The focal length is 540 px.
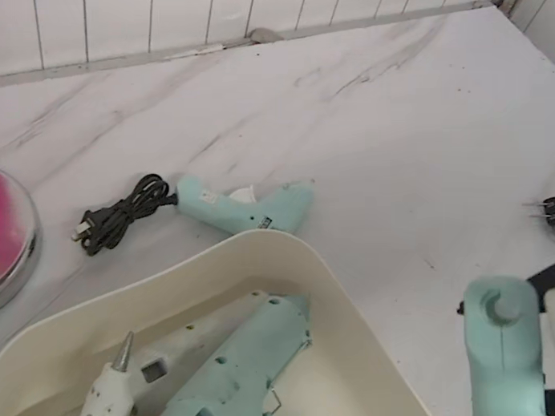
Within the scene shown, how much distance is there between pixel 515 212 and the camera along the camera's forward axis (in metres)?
0.618

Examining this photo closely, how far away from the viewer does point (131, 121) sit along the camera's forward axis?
548mm

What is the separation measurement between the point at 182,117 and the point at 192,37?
0.131 metres

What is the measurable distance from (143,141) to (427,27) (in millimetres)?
459

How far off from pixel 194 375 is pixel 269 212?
184 mm

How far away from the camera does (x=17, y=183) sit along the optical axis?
0.453 metres

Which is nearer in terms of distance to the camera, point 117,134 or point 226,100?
point 117,134

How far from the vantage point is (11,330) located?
40.4cm

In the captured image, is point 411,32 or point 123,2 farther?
point 411,32

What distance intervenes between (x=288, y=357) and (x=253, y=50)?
0.398 m

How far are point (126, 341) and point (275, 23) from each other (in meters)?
0.474

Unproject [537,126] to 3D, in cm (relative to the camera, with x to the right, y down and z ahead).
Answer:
(31.9, -9.9, 71.7)

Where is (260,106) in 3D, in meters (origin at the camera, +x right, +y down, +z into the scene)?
(-0.021, -0.110, 0.609)

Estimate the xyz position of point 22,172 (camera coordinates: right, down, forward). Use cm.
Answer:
(-23.9, -3.1, 48.0)

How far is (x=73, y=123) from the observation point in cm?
52.6

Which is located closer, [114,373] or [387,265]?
[114,373]

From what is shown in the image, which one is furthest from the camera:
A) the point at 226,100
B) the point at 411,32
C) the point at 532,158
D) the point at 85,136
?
the point at 411,32

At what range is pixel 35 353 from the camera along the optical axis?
1.131ft

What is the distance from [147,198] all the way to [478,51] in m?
0.534

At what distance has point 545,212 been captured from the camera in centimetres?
63.1

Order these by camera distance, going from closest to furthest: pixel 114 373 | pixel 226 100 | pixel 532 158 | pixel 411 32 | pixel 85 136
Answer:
1. pixel 114 373
2. pixel 85 136
3. pixel 226 100
4. pixel 532 158
5. pixel 411 32

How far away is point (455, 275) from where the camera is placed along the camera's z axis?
1.802 feet

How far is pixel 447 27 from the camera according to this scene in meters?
0.796
